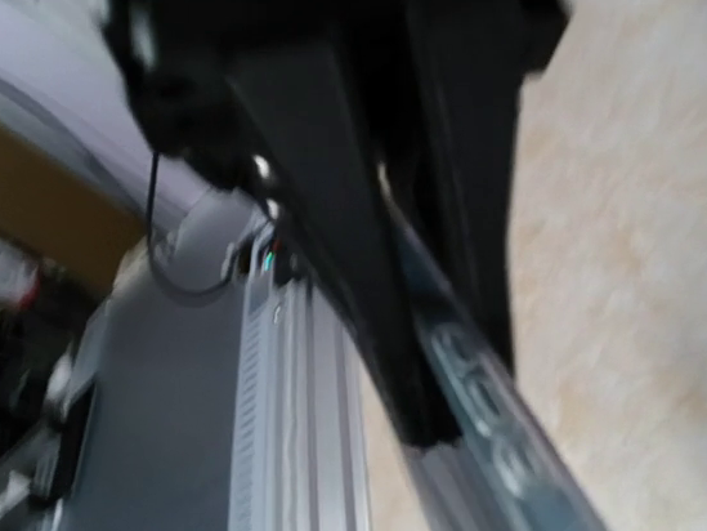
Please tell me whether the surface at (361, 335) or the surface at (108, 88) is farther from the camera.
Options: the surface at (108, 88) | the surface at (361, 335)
the surface at (108, 88)

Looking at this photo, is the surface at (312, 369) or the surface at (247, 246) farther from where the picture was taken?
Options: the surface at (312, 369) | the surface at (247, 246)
the surface at (247, 246)

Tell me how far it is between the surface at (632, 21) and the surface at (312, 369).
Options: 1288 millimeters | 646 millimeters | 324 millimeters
324 millimeters

